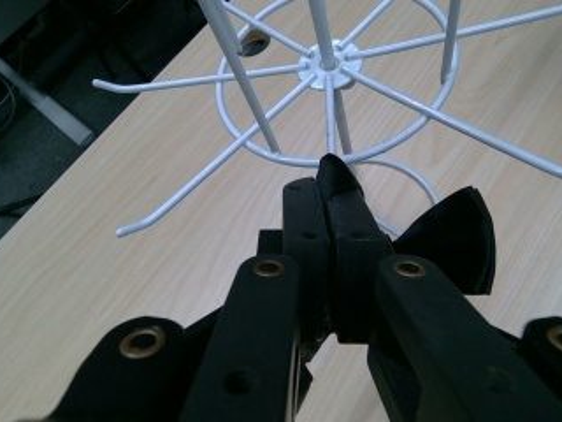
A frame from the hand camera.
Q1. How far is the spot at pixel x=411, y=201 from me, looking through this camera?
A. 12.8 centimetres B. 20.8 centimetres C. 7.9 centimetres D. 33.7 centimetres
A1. D. 33.7 centimetres

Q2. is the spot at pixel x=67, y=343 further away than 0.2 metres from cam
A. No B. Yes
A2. B. Yes

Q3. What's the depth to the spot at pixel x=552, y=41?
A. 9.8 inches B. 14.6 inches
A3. B. 14.6 inches

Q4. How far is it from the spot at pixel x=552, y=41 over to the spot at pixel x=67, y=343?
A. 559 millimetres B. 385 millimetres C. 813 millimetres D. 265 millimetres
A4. A. 559 millimetres

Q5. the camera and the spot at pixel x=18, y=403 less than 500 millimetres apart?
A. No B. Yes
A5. B. Yes

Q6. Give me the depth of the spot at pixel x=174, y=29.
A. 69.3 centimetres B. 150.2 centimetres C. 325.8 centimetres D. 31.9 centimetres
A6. B. 150.2 centimetres

